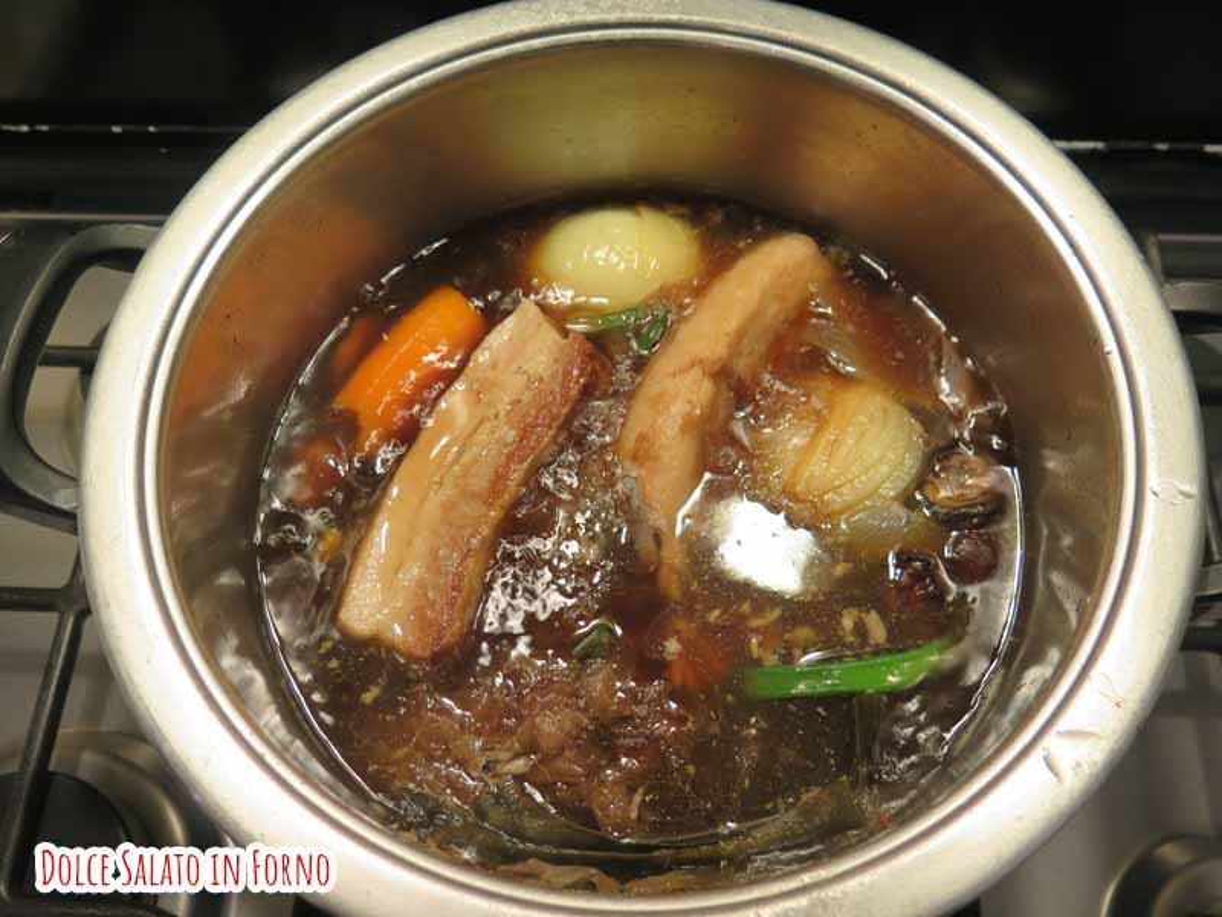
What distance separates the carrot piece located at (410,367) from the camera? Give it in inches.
Roughly 18.5 inches.
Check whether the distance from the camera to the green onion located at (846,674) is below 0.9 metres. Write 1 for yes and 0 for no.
1
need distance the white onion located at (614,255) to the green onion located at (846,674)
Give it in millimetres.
It comes to 160 millimetres.
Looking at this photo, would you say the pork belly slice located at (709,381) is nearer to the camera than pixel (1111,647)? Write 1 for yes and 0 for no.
0
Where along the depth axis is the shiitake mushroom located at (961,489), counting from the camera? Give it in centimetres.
Approximately 45.5 centimetres.
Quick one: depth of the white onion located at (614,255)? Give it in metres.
Around 0.487 metres.
